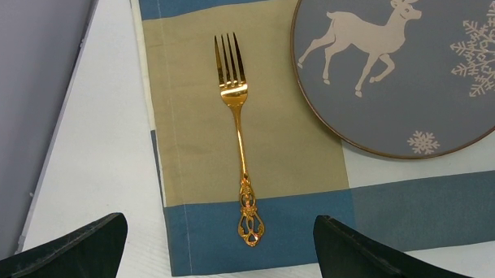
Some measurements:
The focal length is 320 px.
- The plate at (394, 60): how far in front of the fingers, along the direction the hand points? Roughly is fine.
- 20 cm forward.
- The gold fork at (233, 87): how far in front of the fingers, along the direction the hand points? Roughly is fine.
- 19 cm forward.
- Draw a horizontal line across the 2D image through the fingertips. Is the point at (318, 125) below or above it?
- In the 2D image, the point at (318, 125) is above the fingertips.
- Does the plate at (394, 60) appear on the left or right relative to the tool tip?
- From what I can see, right.
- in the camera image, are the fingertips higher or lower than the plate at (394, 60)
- In the camera image, the fingertips appear lower than the plate at (394, 60).
